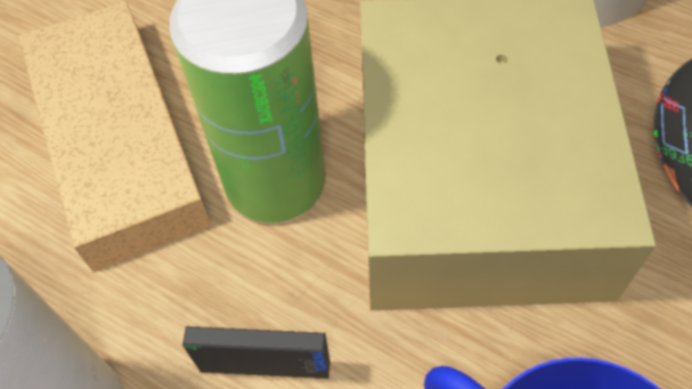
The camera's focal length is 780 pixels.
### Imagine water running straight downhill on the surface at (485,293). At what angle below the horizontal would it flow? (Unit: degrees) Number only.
90

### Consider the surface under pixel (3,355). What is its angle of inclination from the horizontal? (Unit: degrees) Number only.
90

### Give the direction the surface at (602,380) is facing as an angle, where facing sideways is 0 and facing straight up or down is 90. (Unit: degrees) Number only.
1

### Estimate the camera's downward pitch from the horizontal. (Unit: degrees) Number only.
62

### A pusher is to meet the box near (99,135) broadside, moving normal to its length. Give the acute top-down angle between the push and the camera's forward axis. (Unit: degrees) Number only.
67

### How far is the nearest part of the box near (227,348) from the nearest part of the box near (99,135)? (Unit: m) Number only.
0.061

